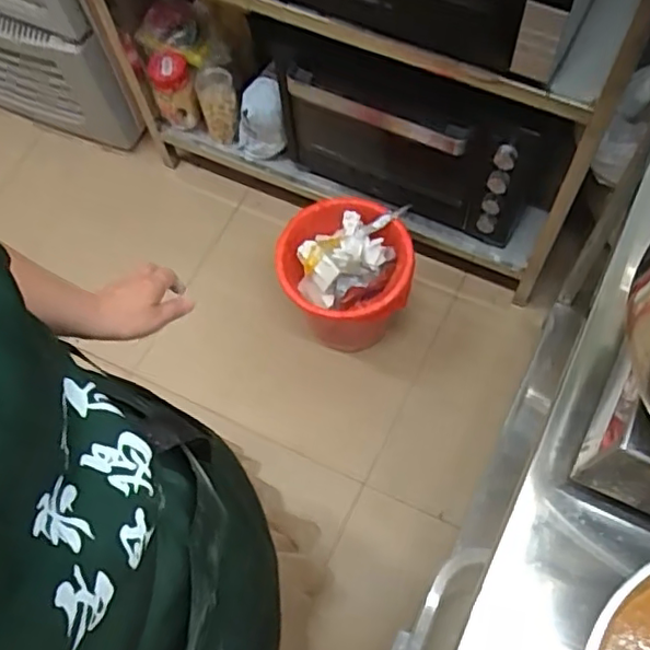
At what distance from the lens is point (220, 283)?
1740 mm

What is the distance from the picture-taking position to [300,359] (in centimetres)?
155.2

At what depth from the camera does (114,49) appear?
145.5cm

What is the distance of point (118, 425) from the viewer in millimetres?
406

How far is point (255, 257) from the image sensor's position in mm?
1689

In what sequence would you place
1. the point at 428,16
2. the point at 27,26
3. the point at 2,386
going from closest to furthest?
the point at 2,386
the point at 428,16
the point at 27,26

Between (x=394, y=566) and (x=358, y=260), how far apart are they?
25.33 inches

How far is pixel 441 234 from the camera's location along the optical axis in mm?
1511

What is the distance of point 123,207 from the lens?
191.4 centimetres

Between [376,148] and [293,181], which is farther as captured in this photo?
[293,181]

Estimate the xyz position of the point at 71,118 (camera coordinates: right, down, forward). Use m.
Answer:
(-0.660, -0.530, 1.797)

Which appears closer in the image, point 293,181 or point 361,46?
point 361,46

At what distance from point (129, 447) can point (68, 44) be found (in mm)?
1369

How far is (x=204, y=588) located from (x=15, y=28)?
1.477m

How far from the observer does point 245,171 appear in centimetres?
165.4

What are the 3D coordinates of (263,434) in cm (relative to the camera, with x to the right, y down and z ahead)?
(-14.1, 25.6, 146.8)

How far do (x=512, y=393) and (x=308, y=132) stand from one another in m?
0.707

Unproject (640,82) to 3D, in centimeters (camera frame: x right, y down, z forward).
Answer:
(57.7, -43.6, 121.3)

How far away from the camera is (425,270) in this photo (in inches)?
63.63

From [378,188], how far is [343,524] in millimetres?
751

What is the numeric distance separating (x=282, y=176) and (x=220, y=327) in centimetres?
39.9

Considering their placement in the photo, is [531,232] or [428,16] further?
[531,232]

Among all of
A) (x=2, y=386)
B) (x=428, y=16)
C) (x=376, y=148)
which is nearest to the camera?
(x=2, y=386)
